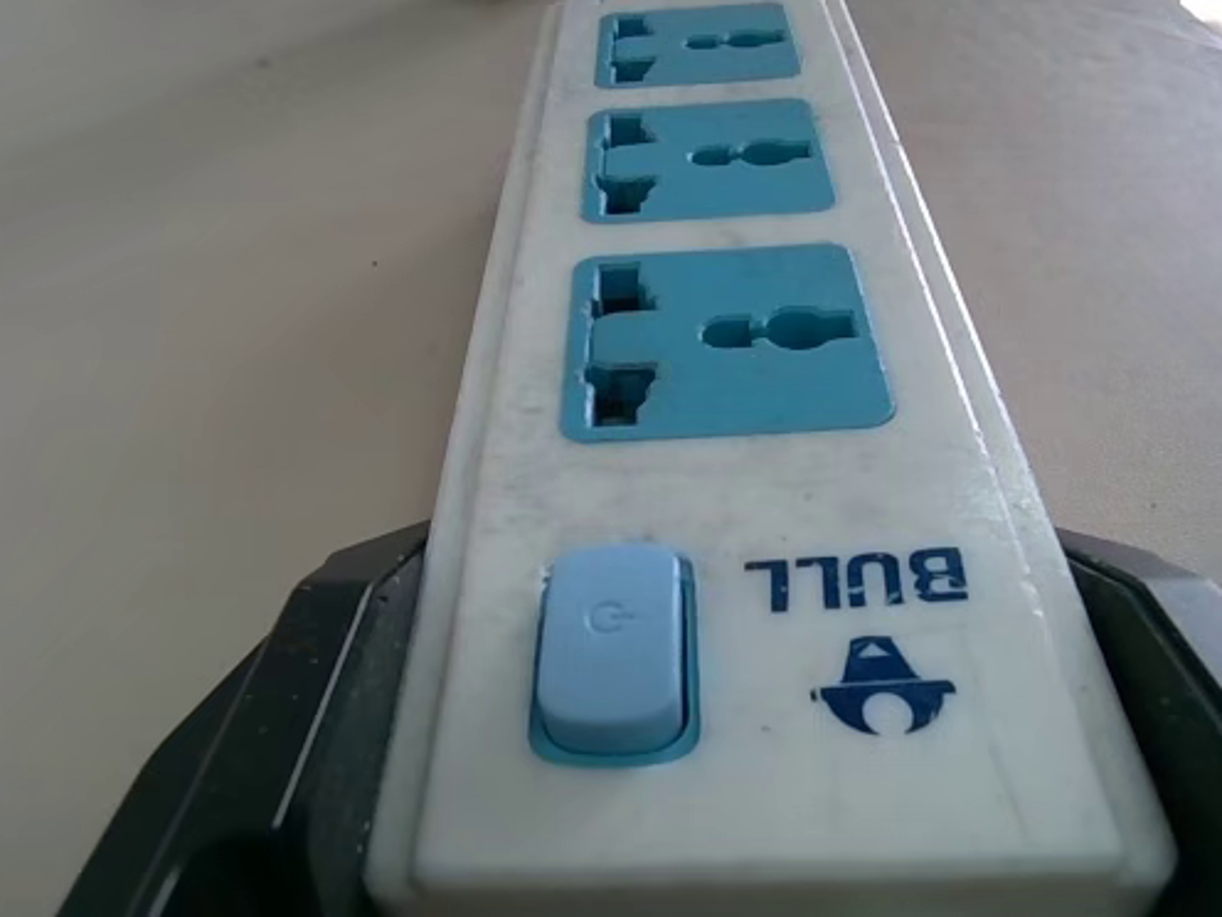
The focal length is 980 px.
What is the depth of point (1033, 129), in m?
0.20
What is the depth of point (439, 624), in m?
0.08
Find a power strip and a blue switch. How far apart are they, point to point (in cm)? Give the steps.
Power strip: pixel (762, 748), depth ≈ 7.0 cm
Blue switch: pixel (614, 664), depth ≈ 7.2 cm
Offset across the image ≈ 1.2 cm
Depth offset = 7.2 − 7.0 = 0.2 cm
Total distance = √(offset across the image² + depth offset²) = √(1.2² + 0.2²) = 1.2 cm
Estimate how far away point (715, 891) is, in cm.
6.5
